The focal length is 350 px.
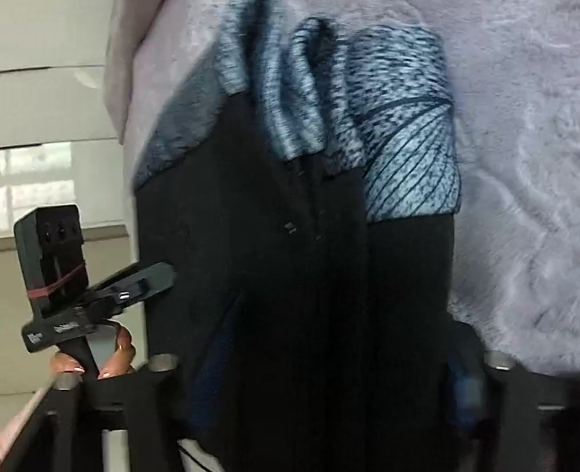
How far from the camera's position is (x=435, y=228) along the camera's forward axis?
2.86 inches

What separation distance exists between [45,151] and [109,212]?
374 mm

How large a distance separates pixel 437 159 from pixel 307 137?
3.2 cm

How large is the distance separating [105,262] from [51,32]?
1071 millimetres

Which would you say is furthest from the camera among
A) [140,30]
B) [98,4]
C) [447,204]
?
[98,4]

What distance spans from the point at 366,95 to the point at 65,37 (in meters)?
1.64

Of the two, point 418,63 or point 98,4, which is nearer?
point 418,63

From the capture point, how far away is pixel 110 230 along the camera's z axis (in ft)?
4.72

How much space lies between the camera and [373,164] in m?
0.08

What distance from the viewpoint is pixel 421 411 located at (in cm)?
7.8

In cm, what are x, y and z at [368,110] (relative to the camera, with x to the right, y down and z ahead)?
(1.8, -3.0, 7.8)

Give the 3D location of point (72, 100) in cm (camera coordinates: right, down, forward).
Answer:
(-91.0, -51.7, 116.4)

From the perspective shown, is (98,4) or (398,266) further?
(98,4)

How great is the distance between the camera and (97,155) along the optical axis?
48.90 inches

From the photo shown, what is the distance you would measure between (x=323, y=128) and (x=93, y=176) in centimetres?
142.5

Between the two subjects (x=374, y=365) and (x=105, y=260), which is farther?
(x=105, y=260)

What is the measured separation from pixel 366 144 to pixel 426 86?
0.02 metres

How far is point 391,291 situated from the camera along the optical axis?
7.8 centimetres

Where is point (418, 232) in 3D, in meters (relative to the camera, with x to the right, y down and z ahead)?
(0.028, 0.000, 0.074)

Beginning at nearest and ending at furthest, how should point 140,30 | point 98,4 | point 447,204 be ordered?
point 447,204
point 140,30
point 98,4

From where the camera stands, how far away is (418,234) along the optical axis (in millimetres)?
74

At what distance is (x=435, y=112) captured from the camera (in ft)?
0.24

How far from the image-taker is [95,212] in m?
1.27
